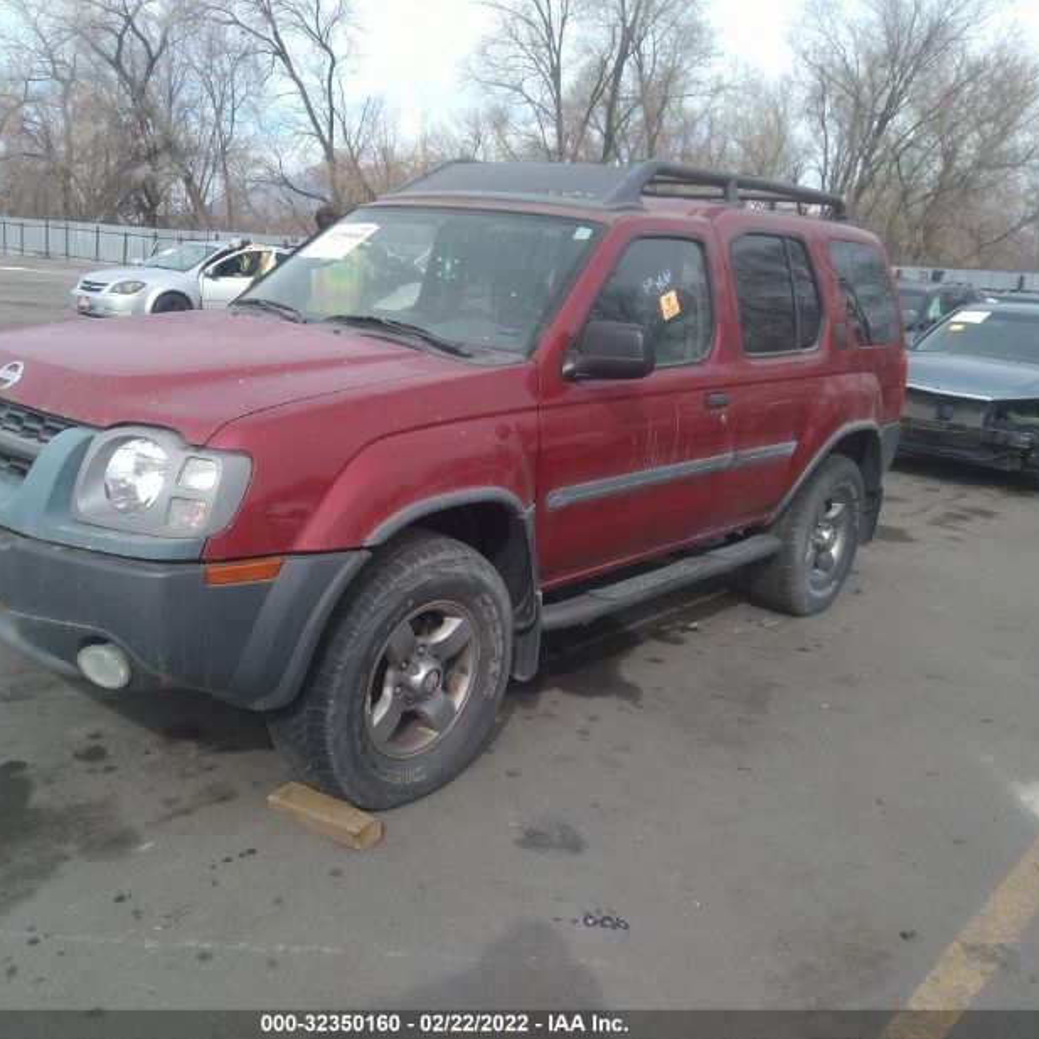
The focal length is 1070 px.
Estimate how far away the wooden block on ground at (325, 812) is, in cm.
325.6
